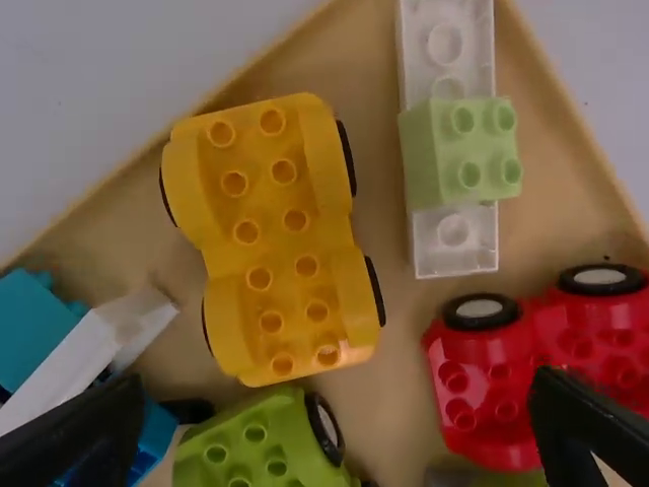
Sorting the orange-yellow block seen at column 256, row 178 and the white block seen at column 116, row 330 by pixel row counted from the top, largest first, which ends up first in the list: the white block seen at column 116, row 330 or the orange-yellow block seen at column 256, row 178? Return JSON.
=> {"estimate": "the white block"}
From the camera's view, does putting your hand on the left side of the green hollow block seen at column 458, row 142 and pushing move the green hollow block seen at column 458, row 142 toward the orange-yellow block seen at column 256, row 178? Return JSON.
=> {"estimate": "no"}
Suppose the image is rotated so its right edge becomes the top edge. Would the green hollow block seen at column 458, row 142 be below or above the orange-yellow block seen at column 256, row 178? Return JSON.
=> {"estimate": "above"}
